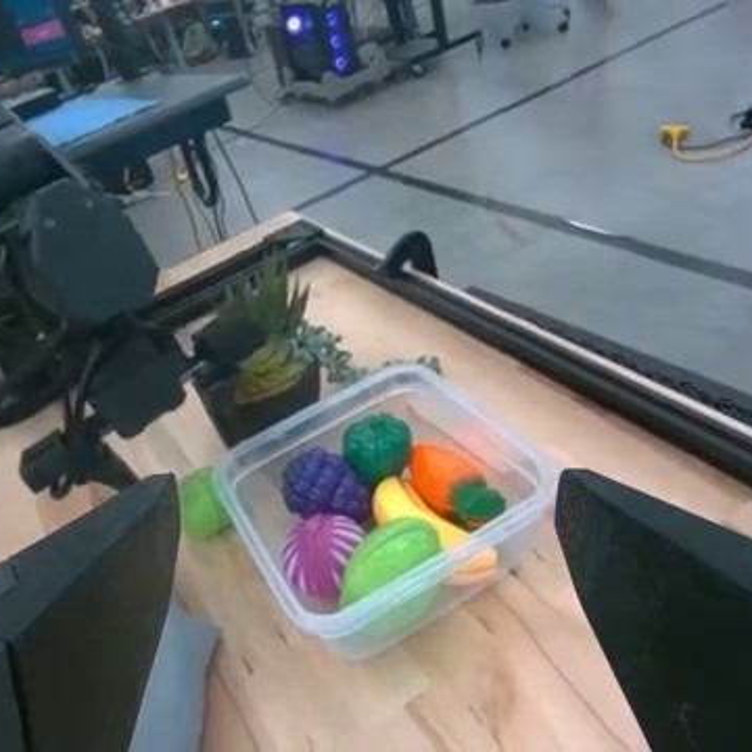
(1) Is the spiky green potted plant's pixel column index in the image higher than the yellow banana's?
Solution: no
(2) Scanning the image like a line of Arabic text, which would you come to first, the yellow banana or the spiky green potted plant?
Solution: the yellow banana
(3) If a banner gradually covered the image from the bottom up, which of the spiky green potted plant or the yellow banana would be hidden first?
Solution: the yellow banana
